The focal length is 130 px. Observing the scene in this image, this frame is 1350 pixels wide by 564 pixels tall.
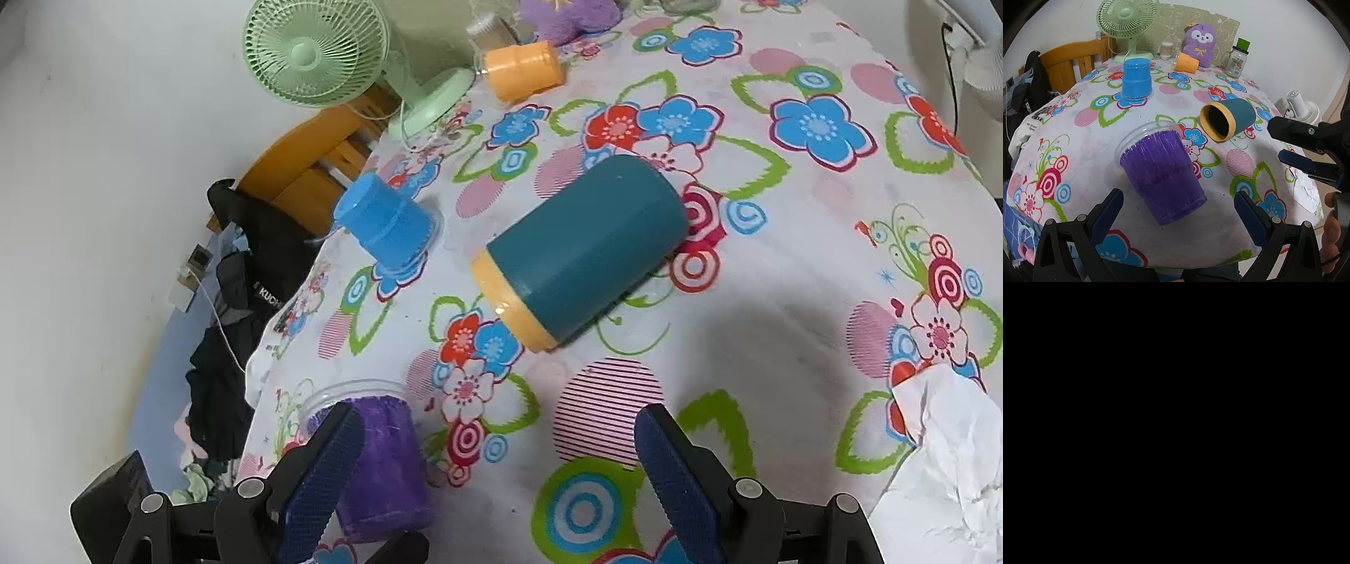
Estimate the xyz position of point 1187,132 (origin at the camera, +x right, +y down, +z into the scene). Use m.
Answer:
(0.017, -0.031, 0.221)

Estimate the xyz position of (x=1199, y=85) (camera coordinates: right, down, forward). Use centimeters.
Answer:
(6.2, -18.7, 34.1)

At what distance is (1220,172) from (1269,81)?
2.513 ft

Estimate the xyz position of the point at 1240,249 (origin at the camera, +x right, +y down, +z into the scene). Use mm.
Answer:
(79, 122, 118)

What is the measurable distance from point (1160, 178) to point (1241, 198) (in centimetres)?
6.9

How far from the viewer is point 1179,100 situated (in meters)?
0.28

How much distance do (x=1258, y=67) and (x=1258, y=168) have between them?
66.1 cm

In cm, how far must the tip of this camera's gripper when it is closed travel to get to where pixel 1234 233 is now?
9.7

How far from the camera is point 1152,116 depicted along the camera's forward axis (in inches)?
9.06

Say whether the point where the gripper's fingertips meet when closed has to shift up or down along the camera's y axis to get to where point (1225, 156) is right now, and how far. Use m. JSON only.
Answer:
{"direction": "up", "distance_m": 0.027}

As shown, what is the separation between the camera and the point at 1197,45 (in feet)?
1.35

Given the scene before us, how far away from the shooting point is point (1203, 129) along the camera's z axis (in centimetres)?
23.1

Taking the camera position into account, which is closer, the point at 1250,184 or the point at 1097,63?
the point at 1250,184

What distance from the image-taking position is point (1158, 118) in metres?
0.23

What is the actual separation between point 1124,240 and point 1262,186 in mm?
208

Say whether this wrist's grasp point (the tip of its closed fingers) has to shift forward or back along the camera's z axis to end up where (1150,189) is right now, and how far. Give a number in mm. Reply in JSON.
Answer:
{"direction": "back", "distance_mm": 23}

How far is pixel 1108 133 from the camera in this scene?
19.3cm

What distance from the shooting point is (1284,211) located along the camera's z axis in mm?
154

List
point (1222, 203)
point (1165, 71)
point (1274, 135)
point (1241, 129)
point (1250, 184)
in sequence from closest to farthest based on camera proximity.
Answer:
1. point (1274, 135)
2. point (1222, 203)
3. point (1250, 184)
4. point (1241, 129)
5. point (1165, 71)

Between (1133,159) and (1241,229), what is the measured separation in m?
0.15

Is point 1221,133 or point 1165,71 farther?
point 1165,71

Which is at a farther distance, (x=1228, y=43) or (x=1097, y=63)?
(x=1097, y=63)

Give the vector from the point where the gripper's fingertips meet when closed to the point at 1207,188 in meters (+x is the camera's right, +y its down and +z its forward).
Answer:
(0.039, 0.014, 0.035)

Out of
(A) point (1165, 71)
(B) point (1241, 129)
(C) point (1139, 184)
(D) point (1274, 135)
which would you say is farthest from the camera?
(A) point (1165, 71)

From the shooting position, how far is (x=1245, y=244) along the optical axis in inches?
4.81

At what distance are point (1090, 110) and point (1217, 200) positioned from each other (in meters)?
0.28

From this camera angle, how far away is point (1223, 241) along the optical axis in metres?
0.12
